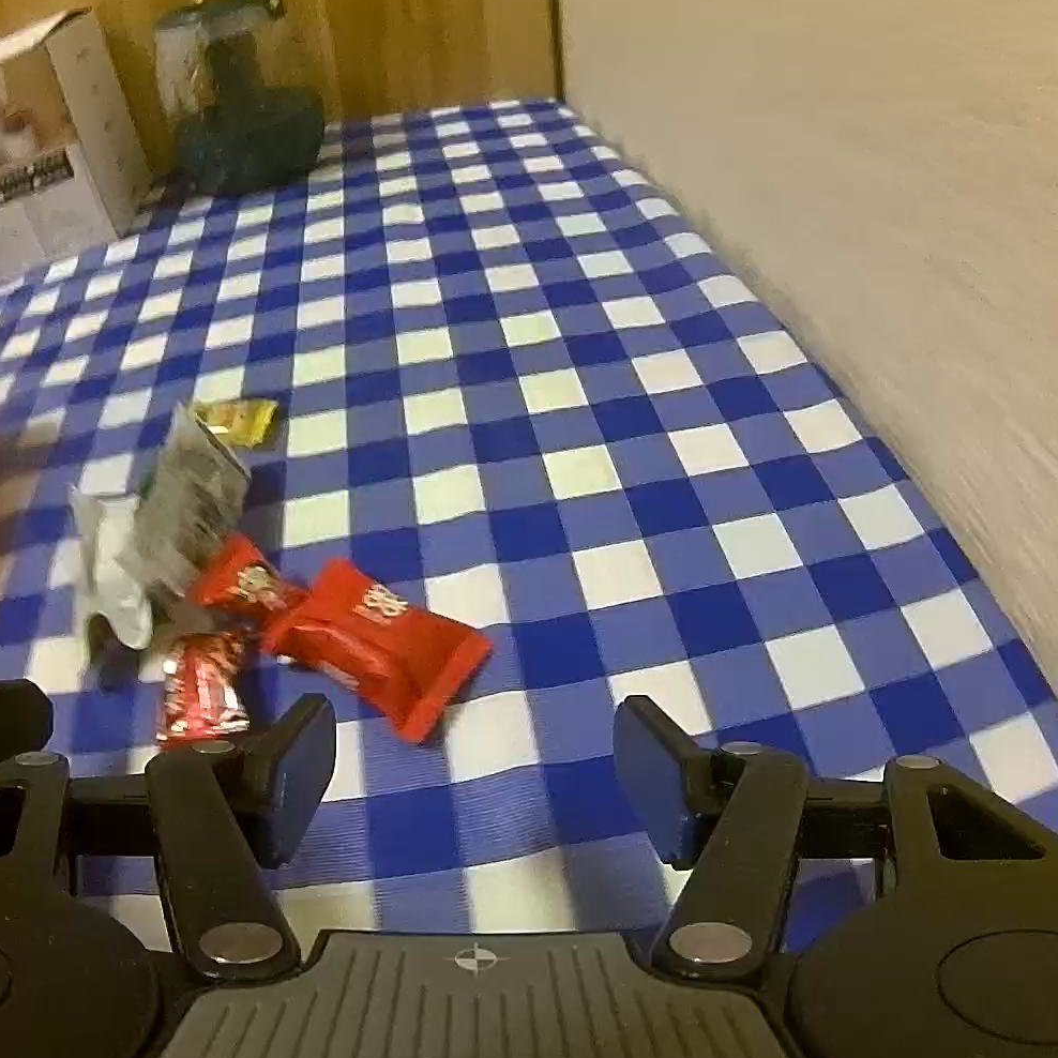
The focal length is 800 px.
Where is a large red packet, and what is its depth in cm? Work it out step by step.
Position in the image: (402, 656)
Opposite edges: (305, 598), (454, 693)
Size in the image = √((454 - 305)² + (693 - 598)²) = 177 px
True size ≈ 6.0 cm
Depth = focal length · true size / size in the image = 800 · 6.0 / 177 = 27.1 cm
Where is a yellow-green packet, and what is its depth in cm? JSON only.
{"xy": [241, 420], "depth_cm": 36.3}
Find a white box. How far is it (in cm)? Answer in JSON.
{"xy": [27, 134], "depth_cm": 48.3}
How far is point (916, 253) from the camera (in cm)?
26.6
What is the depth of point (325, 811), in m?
0.233
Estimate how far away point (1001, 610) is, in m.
0.248
